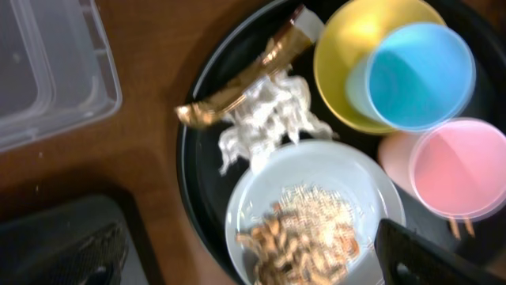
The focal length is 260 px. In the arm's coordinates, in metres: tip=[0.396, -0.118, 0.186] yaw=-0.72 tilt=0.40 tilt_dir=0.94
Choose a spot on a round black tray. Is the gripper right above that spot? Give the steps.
Round black tray: pixel (206, 188)
Going straight down, the gripper lands at: (259, 168)
Offset right in the image ≈ -0.059 m
Offset up in the image ≈ -0.028 m
Image right, in the arm's axes = (cos(yaw), sin(yaw)) = (cos(-0.72), sin(-0.72)) = (0.752, -0.659)
Image up, in the arm's axes = (-sin(yaw), cos(yaw)) = (0.659, 0.752)
Move = offset right × image right + offset up × image up = -0.059 × (0.752, -0.659) + (-0.028) × (0.659, 0.752) = (-0.063, 0.018) m
Goal = tip + move = (0.396, -0.118) + (-0.063, 0.018) = (0.333, -0.100) m
Distance to move = √((-0.063)² + 0.018²) = 0.066 m
Lined up (within 0.02 m)? 0.066 ≥ 0.02, so no
